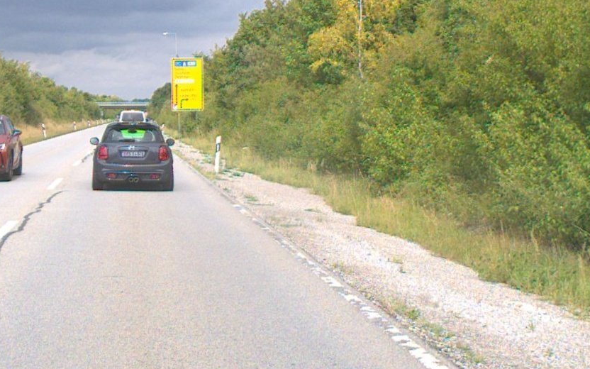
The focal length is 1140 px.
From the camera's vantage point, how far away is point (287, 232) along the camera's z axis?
15185 millimetres

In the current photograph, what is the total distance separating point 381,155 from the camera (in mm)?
24559

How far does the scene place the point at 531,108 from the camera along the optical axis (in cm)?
1894

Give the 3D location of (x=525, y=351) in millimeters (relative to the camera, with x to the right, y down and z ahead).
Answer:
(1596, 1105, 8368)

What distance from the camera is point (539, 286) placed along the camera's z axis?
12.3 meters

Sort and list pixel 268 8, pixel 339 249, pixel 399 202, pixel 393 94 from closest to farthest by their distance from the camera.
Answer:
pixel 339 249 < pixel 399 202 < pixel 393 94 < pixel 268 8

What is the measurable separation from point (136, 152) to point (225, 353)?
16.0 m

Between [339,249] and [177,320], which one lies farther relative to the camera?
[339,249]

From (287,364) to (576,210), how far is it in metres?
7.37

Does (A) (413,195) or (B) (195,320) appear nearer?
(B) (195,320)

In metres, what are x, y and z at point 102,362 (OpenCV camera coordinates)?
(-1.19, 1.05, 7.06)

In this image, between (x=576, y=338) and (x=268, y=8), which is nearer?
(x=576, y=338)

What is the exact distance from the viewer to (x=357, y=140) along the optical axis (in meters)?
28.7

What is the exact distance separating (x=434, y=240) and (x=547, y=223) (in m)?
1.93

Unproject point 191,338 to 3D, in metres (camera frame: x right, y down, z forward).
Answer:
(-0.71, 1.01, 7.92)

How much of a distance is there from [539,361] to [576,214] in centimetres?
595

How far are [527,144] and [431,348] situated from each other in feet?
30.6

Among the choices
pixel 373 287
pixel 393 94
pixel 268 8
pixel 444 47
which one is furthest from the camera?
pixel 268 8

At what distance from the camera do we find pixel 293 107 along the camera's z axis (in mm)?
42708

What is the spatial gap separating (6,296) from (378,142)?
16.2 meters

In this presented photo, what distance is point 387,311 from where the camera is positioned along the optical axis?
924cm

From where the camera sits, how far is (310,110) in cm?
3723

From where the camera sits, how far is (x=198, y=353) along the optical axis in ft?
24.1
